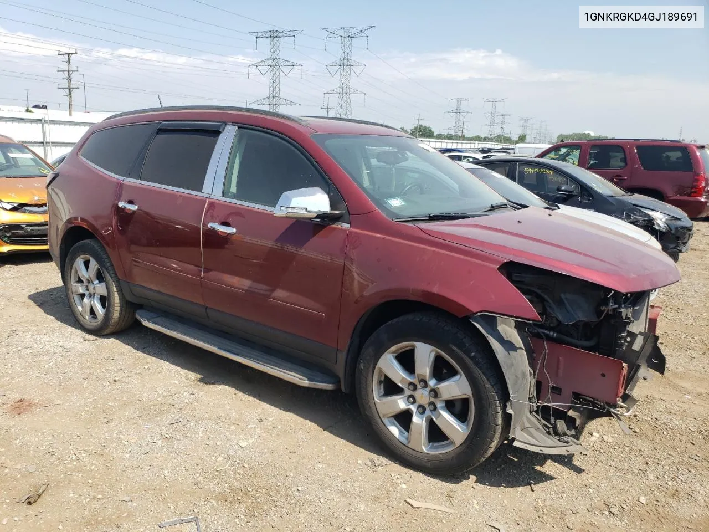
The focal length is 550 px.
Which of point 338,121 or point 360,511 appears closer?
point 360,511

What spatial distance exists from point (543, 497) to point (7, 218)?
718 centimetres

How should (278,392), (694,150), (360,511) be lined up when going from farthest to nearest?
(694,150)
(278,392)
(360,511)

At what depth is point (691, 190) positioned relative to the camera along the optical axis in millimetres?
11422

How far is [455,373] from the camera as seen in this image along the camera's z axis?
113 inches

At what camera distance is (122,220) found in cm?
429

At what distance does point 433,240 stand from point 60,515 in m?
2.25

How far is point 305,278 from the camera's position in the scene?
3256mm

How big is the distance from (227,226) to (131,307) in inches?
62.4

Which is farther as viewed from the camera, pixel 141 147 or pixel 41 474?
pixel 141 147

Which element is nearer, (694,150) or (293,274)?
(293,274)

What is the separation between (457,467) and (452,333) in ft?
2.35

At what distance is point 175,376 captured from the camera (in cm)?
410

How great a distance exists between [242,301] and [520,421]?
1861 millimetres

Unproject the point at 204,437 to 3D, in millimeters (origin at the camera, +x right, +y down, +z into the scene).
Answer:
(-898, 1023, 3287)

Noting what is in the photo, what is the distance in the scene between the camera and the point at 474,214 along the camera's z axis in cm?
341

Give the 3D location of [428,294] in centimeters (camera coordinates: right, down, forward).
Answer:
(37, 14, 279)

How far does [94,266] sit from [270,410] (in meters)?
2.15

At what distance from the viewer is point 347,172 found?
3297mm

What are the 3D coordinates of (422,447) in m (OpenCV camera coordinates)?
(0.36, 0.97, 2.94)

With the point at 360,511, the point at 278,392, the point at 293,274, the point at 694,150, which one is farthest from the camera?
the point at 694,150

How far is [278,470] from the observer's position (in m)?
3.00

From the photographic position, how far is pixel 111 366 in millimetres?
4238
